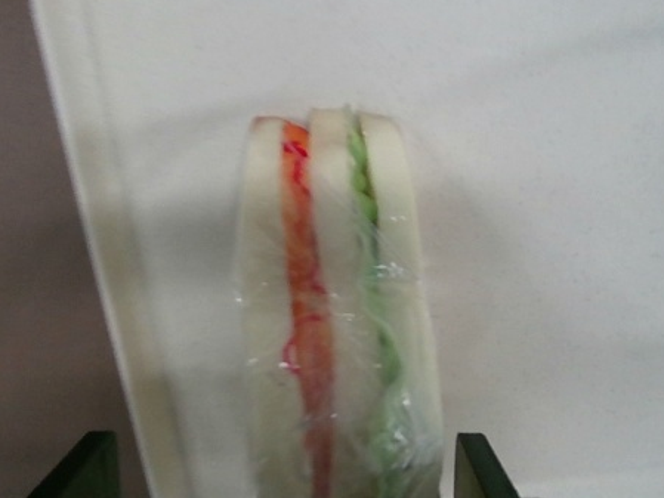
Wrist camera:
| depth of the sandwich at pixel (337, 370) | 14cm. |
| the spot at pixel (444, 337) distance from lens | 20cm. |
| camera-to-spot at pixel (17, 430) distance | 24cm. |
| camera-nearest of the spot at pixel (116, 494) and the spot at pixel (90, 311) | The spot at pixel (116, 494). |
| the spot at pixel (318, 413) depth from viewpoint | 14cm. |
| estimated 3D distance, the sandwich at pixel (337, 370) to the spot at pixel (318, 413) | 1cm. |
